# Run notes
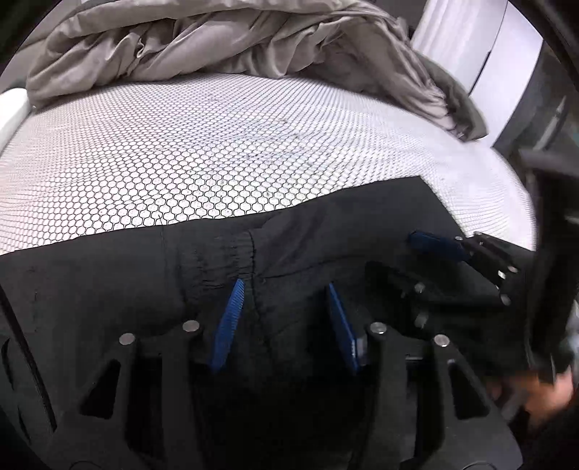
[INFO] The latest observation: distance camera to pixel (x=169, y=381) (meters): 0.054
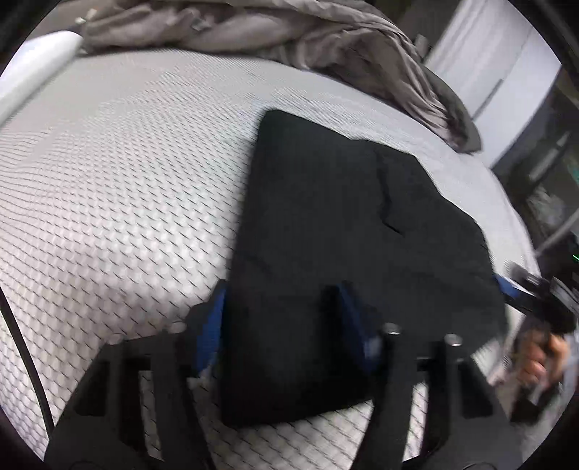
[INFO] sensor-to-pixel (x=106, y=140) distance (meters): 0.187
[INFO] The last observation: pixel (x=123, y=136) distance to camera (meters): 0.199
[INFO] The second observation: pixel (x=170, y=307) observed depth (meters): 0.133
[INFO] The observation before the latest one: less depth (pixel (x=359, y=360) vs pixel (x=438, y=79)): pixel (x=359, y=360)
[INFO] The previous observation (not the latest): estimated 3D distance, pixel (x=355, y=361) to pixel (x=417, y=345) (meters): 0.026
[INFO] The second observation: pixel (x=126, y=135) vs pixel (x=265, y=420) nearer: pixel (x=265, y=420)
